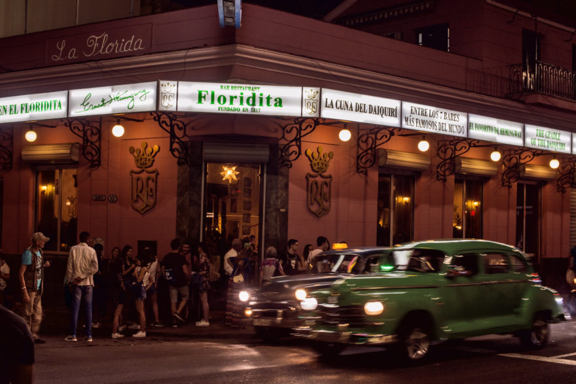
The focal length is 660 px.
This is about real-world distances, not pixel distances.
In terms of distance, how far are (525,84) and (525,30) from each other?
214cm

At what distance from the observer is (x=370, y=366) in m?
9.35

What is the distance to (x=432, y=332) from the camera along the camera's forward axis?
375 inches

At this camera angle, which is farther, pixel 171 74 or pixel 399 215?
pixel 399 215

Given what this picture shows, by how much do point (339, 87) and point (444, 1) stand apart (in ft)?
21.2

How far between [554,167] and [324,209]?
8.63 m

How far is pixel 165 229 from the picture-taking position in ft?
51.7

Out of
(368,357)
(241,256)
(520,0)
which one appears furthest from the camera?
(520,0)

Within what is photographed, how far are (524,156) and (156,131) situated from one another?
11.9 meters

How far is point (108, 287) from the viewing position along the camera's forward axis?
13.4 metres

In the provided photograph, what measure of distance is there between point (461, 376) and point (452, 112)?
9096mm

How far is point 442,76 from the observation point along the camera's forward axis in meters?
18.3

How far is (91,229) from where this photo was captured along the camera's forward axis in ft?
54.6

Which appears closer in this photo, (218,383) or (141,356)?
(218,383)

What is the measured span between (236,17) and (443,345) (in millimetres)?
7945

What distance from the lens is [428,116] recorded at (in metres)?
15.9

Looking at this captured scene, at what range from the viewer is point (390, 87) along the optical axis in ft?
55.4

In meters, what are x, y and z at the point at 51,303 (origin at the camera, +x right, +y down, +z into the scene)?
(-5.97, 2.81, 16.75)

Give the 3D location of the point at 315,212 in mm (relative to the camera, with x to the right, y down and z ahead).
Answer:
(666, 514, 16297)

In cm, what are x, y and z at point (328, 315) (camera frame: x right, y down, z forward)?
(55, 168, 905)

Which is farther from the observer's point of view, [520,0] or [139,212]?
[520,0]

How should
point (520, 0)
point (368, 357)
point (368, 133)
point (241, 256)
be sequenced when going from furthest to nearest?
1. point (520, 0)
2. point (368, 133)
3. point (241, 256)
4. point (368, 357)

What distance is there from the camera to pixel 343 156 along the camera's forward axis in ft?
55.4
